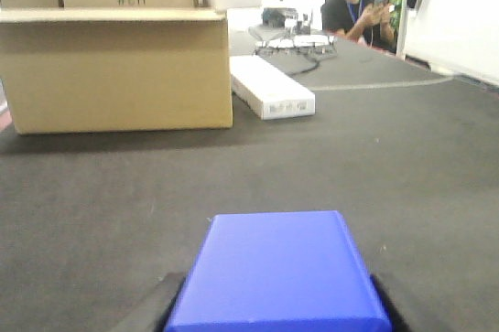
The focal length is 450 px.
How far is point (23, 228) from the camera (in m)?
0.623
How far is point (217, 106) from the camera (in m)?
0.993
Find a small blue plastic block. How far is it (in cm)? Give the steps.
Location: (277, 329)
Edge pixels: (168, 320), (388, 320)
Size in the image = 388 - 168 = 220 px
Real size ≈ 4.5 cm
Depth = focal length · real size / size in the image = 450 · 4.5 / 220 = 9.2 cm
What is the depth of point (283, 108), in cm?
108.7
